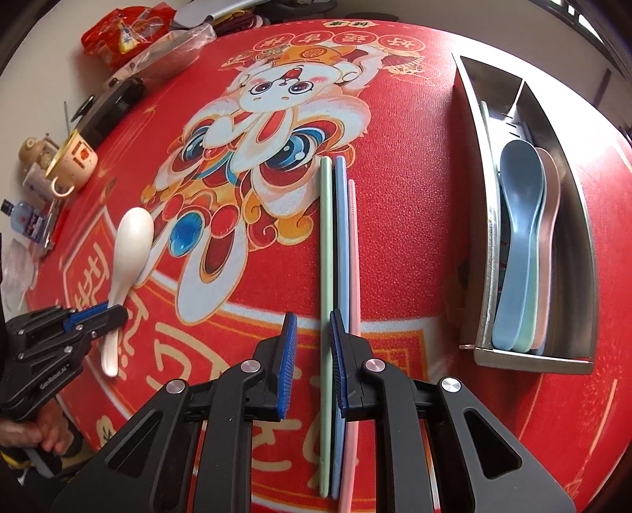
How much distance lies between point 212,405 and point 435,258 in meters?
0.13

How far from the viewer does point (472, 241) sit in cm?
12.7

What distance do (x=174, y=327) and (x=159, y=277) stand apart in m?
0.04

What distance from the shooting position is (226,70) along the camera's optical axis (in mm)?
280

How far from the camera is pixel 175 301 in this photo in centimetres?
15.4

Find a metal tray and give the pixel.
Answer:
(533, 361)

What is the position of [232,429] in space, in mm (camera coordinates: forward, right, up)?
(48, -21, -44)

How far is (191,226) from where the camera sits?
17.5 centimetres

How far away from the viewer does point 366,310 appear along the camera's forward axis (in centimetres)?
13.0

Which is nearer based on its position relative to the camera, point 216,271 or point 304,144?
point 216,271

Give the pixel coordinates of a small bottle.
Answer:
[23,217]

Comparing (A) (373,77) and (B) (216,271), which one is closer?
(B) (216,271)

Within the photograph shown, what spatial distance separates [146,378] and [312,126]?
247 millimetres

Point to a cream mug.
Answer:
(75,161)

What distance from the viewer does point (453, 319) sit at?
0.390 ft

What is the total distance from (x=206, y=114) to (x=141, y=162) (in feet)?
0.33

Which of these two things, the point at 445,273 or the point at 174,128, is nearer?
the point at 445,273

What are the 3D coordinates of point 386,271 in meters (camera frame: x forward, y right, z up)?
(0.136, 0.041, -0.008)

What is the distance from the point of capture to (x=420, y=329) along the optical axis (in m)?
0.12

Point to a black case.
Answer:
(110, 106)

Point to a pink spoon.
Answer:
(547, 235)

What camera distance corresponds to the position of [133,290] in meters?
0.17

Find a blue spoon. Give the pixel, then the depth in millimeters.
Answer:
(518, 220), 113 millimeters
